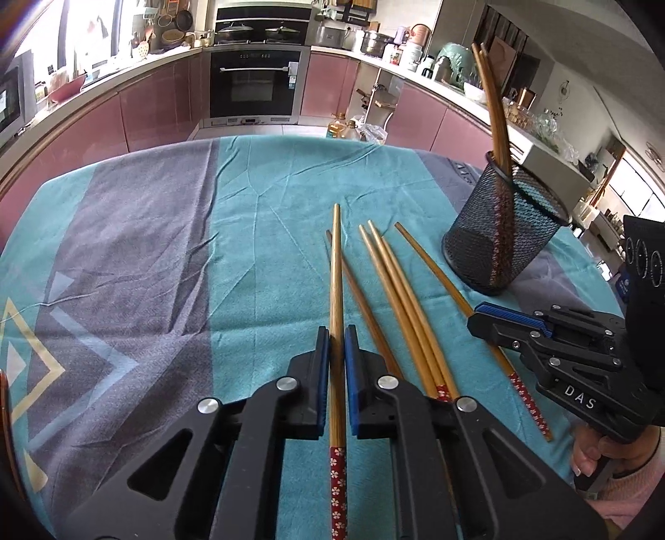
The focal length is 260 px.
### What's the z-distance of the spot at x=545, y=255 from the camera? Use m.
0.267 meters, roughly.

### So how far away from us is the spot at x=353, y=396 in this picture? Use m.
Around 0.075 meters.

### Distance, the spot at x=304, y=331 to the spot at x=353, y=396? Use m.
It comes to 0.075 meters.

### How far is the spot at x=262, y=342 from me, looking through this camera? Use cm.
Around 13.7 centimeters.

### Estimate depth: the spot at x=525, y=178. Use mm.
Depth: 178 millimeters.

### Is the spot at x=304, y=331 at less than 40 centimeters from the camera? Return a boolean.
true

